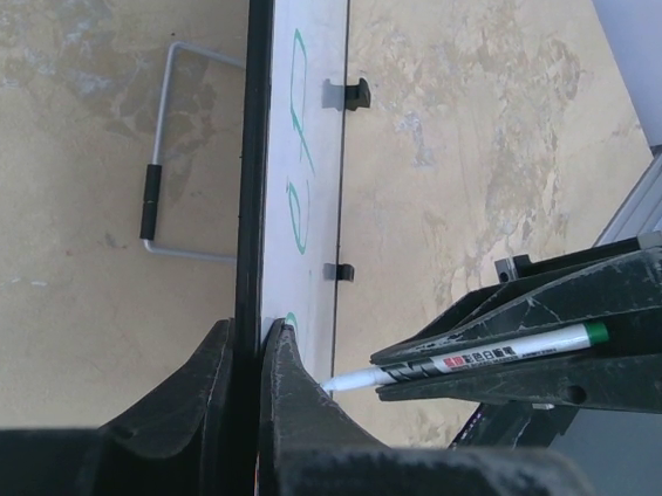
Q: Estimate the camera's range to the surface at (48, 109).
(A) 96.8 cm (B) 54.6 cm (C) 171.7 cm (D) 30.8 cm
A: (D)
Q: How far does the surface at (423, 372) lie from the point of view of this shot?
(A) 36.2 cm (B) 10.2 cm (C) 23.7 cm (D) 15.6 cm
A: (C)
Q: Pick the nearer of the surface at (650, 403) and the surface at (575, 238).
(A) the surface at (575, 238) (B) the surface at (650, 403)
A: (B)
